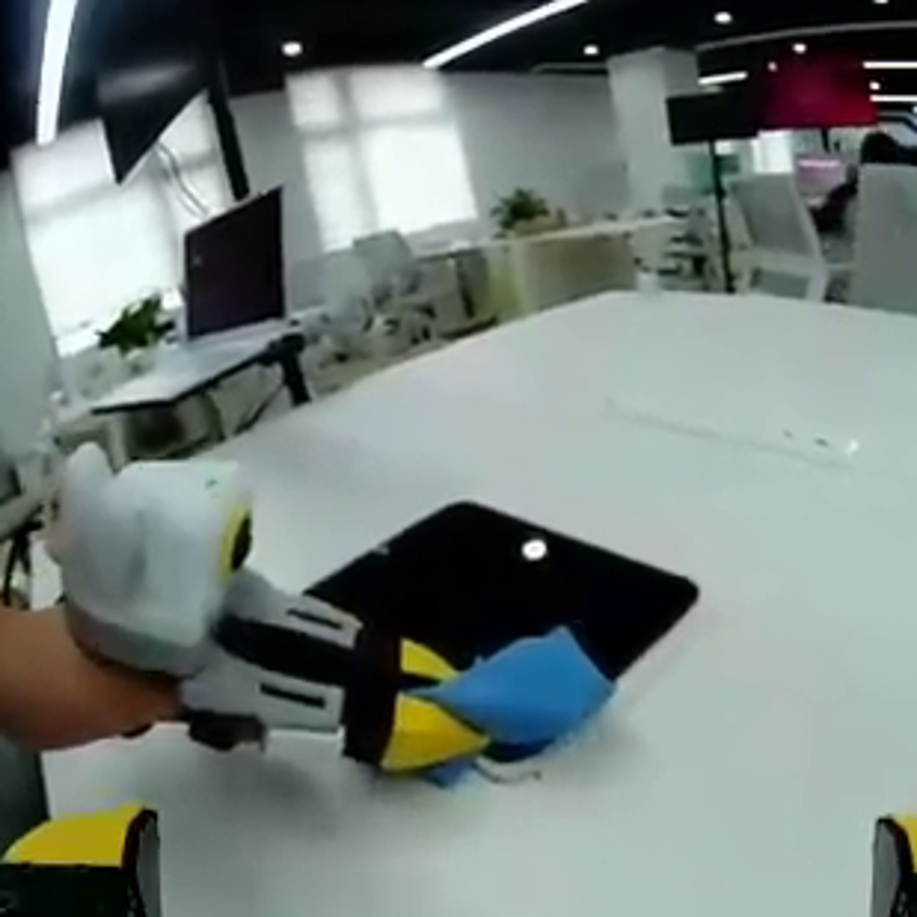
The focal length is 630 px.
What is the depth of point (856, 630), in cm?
28.3
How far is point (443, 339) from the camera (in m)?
4.30
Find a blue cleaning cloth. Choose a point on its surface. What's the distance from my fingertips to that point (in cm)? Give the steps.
Where the fingertips would meet: pixel (539, 798), depth ≈ 12.8 cm
Blue cleaning cloth: pixel (532, 692), depth ≈ 25.3 cm
Ahead = object depth - fingertip depth = 25.3 - 12.8 = 12.5 cm
Right of the fingertips ≈ 0.7 cm
Down from the fingertips ≈ 0.7 cm
Distance = √(ahead² + right² + down²) = √(12.5² + 0.7² + 0.7²) = 12.5 cm
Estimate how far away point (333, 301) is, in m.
4.20
